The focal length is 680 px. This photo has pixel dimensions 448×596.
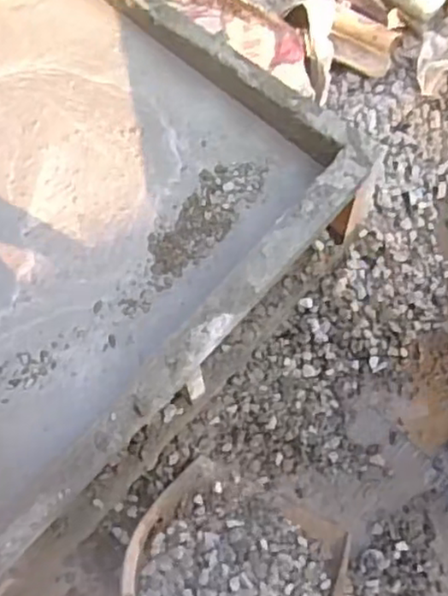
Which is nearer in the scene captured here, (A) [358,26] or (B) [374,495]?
(B) [374,495]

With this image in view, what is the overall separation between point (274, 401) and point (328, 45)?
0.792 metres

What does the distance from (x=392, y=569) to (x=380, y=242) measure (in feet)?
2.325

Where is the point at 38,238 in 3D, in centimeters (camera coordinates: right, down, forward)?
(-34.4, -10.8, 128.8)

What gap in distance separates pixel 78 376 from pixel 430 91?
1.022 meters

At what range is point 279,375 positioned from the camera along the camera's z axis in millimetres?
1450

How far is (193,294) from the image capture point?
4.150 ft

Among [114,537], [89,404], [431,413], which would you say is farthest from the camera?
[431,413]

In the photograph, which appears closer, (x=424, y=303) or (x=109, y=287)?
(x=109, y=287)

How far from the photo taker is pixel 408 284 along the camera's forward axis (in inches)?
60.39

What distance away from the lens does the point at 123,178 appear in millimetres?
1332

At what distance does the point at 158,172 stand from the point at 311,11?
1.626ft

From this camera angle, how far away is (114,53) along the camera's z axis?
1.418 m

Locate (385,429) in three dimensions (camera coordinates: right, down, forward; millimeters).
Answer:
(355, 291, 1458)

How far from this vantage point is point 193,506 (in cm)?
134.9

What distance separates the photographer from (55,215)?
51.22 inches

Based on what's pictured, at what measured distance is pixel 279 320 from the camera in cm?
142.6

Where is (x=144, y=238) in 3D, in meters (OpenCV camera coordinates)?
(-0.148, -0.110, 1.294)

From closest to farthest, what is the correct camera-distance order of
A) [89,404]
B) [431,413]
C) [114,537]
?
[89,404] → [114,537] → [431,413]

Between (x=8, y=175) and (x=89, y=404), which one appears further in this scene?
(x=8, y=175)

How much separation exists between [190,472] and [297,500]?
0.231 meters

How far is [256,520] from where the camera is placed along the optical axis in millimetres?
1361

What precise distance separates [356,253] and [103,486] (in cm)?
74.0
